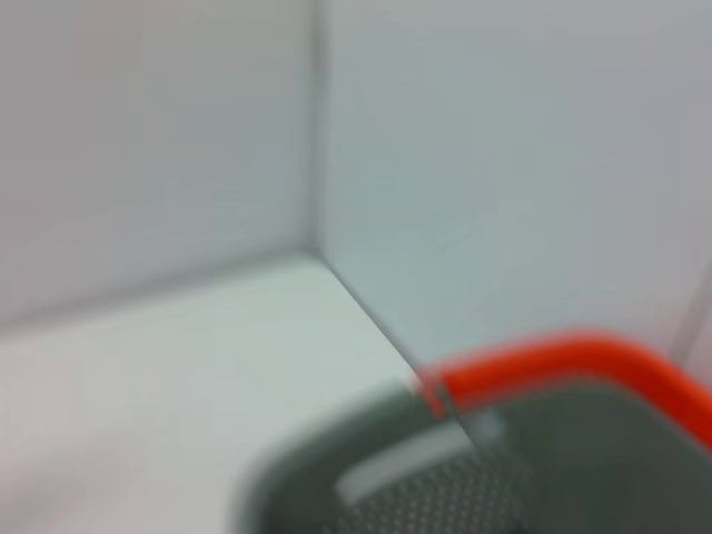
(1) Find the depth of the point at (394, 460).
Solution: 357 millimetres from the camera.
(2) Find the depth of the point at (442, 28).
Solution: 455 millimetres from the camera.
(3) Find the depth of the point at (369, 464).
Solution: 347 millimetres from the camera.
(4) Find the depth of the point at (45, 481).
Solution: 460 millimetres from the camera.
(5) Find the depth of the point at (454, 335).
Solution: 539 millimetres from the camera.
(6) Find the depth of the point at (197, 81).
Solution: 570 millimetres from the camera.
